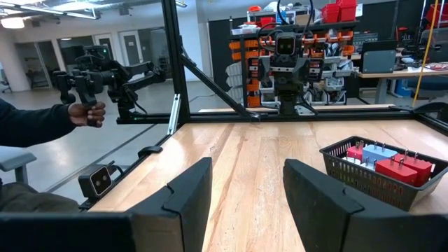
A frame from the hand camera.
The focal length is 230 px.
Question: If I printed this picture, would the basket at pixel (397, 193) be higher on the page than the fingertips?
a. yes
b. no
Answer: b

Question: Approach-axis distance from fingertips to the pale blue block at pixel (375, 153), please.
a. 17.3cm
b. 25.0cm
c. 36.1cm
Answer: b

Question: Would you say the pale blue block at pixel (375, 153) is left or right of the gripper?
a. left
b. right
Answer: b

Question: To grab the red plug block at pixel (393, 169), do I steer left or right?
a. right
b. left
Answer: a

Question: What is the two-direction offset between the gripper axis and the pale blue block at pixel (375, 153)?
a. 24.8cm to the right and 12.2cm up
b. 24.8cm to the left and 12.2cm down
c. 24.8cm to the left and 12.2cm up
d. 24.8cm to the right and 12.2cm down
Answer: d

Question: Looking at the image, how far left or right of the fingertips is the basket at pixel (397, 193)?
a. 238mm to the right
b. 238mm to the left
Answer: a

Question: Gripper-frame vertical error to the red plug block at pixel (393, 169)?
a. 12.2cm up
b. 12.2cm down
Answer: b

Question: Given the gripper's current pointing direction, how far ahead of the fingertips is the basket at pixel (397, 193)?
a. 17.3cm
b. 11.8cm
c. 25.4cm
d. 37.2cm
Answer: a

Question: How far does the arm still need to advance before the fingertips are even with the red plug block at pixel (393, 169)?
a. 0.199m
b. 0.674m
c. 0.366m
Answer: a

